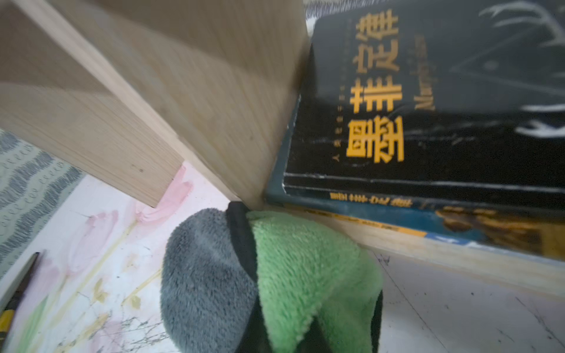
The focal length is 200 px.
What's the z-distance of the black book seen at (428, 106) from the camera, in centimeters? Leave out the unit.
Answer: 11.0
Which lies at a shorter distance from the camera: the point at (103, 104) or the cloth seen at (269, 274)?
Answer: cloth seen at (269, 274)
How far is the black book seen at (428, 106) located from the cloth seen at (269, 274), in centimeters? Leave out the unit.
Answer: 11.7
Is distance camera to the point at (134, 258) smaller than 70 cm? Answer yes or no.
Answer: Yes
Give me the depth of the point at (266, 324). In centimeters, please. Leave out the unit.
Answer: 6.3
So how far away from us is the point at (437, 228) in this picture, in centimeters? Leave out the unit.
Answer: 9.2
